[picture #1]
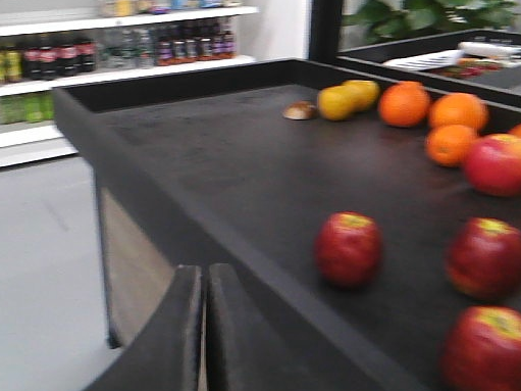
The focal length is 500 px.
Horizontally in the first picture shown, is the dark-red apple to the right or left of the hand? Right
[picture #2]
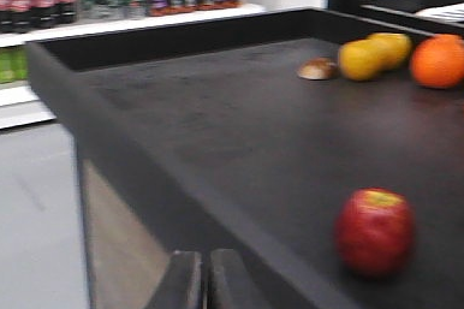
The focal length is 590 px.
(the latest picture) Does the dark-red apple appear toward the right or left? Right
